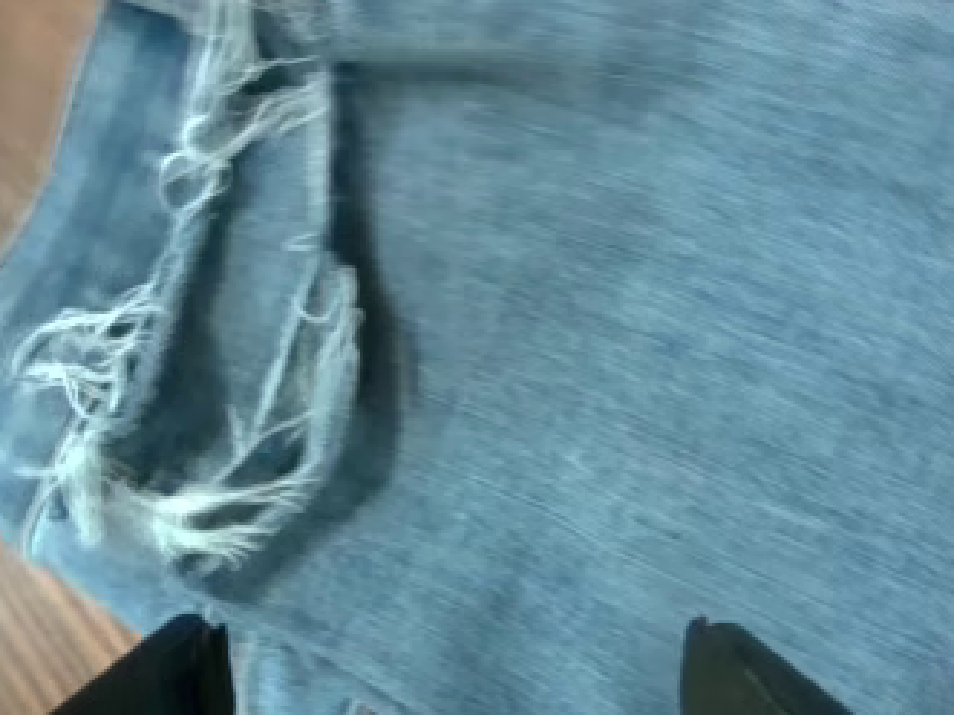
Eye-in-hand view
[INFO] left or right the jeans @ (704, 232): right
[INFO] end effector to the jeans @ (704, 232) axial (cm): 9.7
